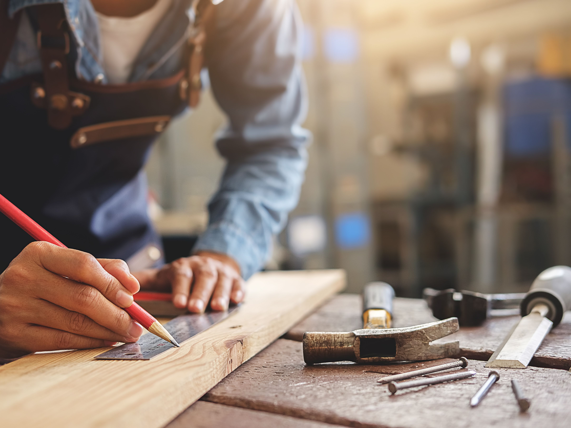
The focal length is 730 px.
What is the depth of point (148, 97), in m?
0.69
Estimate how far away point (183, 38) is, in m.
0.69
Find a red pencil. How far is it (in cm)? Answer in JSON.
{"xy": [49, 238], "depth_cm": 51.5}
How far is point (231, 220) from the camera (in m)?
0.72
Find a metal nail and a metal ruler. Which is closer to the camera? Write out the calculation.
Metal nail: pixel (425, 371), depth ≈ 47.2 cm
Metal ruler: pixel (174, 328), depth ≈ 55.0 cm
Depths: 47.2 < 55.0
Closer to the camera: metal nail
